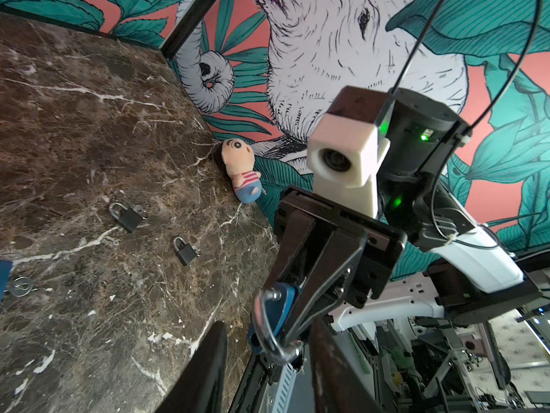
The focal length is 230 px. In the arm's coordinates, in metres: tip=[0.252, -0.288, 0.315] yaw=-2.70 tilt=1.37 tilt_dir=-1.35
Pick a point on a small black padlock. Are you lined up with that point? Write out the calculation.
Small black padlock: at (185, 250)
Spot straight below the gripper: (38, 409)
Gap right in the picture ≈ 0.102 m
Gap up in the picture ≈ 0.224 m
Picture right, in the arm's axes = (cos(yaw), sin(yaw)) = (cos(-2.70), sin(-2.70)) = (-0.904, -0.427)
Picture up, in the arm's axes = (-sin(yaw), cos(yaw)) = (0.427, -0.904)
Move = gap right * picture right + gap up * picture up = 0.102 * (-0.904, -0.427) + 0.224 * (0.427, -0.904) = (0.003, -0.246) m
Goal = tip + move = (0.252, -0.288) + (0.003, -0.246) = (0.255, -0.534) m
Distance to move = sqrt(0.003^2 + (-0.246)^2) = 0.246 m
Lined up (within 0.02 m)? 0.246 >= 0.02, so no
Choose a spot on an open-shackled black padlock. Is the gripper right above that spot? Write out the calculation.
Open-shackled black padlock: at (130, 217)
Spot straight below the gripper: (38, 409)
Gap right in the picture ≈ -0.009 m (measured parallel to the ground, though from here the point appears right of the landing spot)
Gap up in the picture ≈ 0.227 m
Picture right, in the arm's axes = (cos(yaw), sin(yaw)) = (cos(-2.70), sin(-2.70)) = (-0.904, -0.427)
Picture up, in the arm's axes = (-sin(yaw), cos(yaw)) = (0.427, -0.904)
Move = gap right * picture right + gap up * picture up = -0.009 * (-0.904, -0.427) + 0.227 * (0.427, -0.904) = (0.105, -0.201) m
Goal = tip + move = (0.252, -0.288) + (0.105, -0.201) = (0.357, -0.489) m
Distance to move = sqrt(0.105^2 + (-0.201)^2) = 0.227 m
Lined up (within 0.02 m)? 0.227 >= 0.02, so no
